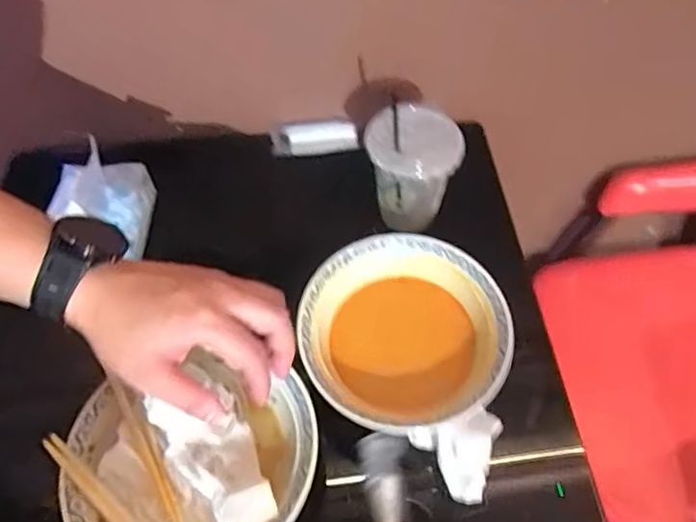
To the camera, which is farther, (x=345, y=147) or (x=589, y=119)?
(x=589, y=119)

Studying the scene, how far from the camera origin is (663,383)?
879 mm

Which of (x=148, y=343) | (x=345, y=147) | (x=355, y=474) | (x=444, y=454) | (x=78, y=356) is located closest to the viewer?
(x=148, y=343)

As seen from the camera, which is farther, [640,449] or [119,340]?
[640,449]

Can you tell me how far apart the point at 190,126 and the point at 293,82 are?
153 millimetres

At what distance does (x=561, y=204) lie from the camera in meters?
0.96

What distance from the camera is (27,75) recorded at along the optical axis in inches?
27.72

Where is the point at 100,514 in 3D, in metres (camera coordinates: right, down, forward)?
(-0.176, 0.181, 0.434)

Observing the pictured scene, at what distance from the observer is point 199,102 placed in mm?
710

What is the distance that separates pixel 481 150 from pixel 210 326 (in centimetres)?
44.0

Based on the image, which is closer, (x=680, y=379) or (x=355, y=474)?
(x=355, y=474)

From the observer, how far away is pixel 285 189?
2.343ft

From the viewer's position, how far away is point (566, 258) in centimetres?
103.1

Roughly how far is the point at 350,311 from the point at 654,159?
1.887ft

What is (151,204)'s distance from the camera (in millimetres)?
663

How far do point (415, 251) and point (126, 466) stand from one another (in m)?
0.30

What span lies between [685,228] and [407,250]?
74.3 centimetres

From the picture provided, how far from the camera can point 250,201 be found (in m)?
0.72

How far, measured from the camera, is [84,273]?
0.37m

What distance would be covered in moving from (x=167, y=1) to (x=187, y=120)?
160 millimetres

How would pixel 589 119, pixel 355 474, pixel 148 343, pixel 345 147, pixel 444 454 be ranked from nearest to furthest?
1. pixel 148 343
2. pixel 444 454
3. pixel 355 474
4. pixel 345 147
5. pixel 589 119

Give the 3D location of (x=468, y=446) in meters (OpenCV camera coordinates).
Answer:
(0.102, 0.156, 0.485)

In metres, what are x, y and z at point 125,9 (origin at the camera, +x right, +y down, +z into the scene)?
(-0.235, -0.268, 0.609)
